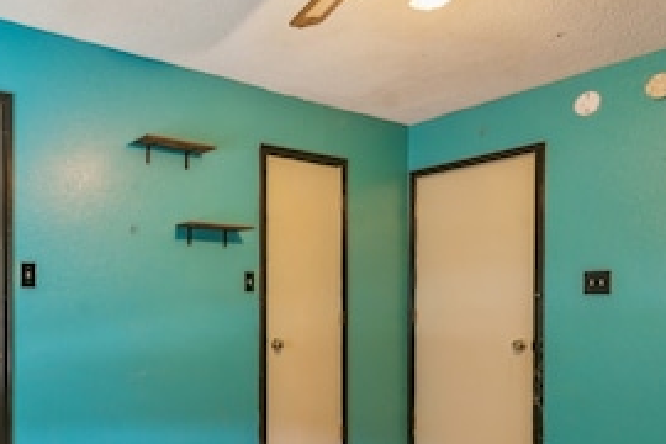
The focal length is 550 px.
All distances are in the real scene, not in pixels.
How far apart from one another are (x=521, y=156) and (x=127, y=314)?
2619 mm

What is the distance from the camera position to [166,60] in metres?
3.02

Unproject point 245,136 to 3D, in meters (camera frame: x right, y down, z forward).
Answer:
(-0.58, -0.49, 3.39)

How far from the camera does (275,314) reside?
133 inches

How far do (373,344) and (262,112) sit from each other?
1750 mm

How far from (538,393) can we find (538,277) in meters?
0.69

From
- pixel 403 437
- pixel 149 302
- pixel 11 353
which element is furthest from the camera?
pixel 403 437

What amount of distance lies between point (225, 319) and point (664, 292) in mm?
2244

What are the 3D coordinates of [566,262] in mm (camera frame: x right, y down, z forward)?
(1238, 285, 3659)

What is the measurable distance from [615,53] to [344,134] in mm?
1459

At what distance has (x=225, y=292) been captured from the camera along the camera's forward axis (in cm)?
313

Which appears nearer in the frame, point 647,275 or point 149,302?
point 149,302

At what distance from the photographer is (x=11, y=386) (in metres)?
2.16

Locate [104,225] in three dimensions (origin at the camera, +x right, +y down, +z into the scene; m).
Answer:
(-1.17, 0.02, 2.63)

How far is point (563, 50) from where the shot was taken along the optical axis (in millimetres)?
3425

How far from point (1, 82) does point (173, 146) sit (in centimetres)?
91

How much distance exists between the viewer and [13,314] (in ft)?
7.28

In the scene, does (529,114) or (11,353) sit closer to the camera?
(11,353)

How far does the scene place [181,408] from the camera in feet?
9.28

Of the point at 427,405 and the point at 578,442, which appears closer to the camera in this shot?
the point at 578,442

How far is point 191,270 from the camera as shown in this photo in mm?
2986

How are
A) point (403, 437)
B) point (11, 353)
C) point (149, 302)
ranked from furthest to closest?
point (403, 437) → point (149, 302) → point (11, 353)

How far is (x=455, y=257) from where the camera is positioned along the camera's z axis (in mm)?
4146
